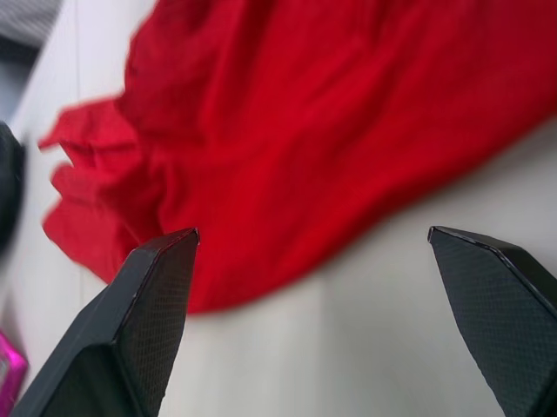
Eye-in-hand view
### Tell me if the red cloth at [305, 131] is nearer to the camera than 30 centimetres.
Yes

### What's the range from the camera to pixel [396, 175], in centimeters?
About 10.8 centimetres from the camera.

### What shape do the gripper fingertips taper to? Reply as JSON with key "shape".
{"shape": "pointed wedge"}

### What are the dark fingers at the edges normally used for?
They are normally used for gripping and picking up objects.

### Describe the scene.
A crumpled red cloth lies across a pale, off-white surface. Two dark, textured gripper fingers reach in from the bottom left and the right. Parts of a black object and a bright pink object show at the left edge.

